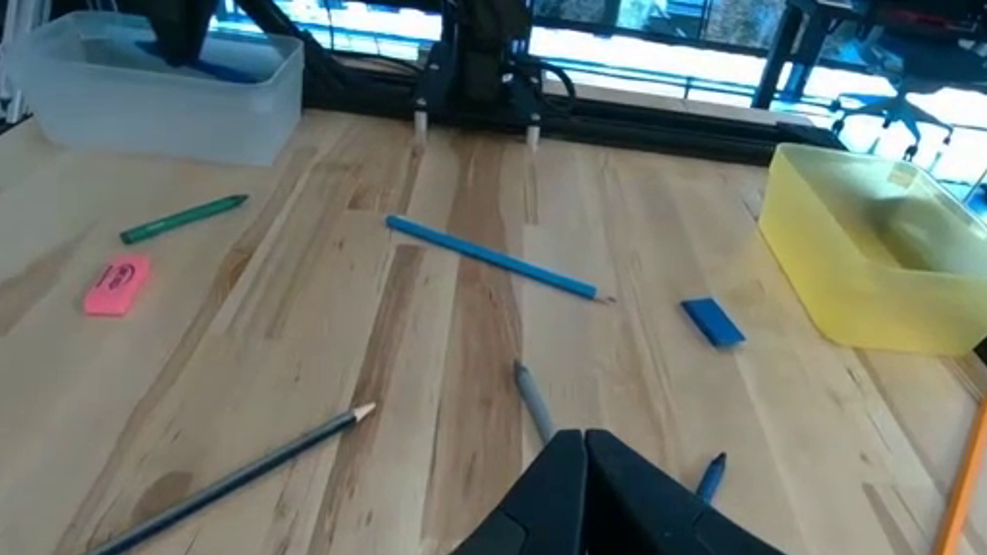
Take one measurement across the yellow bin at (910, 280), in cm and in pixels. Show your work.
True size ≈ 19.6 cm
Opposite edges: (772, 164), (978, 341)
Apparent size = √((978 - 772)² + (341 - 164)²) = 272 px
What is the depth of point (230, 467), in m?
0.28
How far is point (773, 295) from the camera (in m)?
0.46
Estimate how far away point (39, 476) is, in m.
0.26
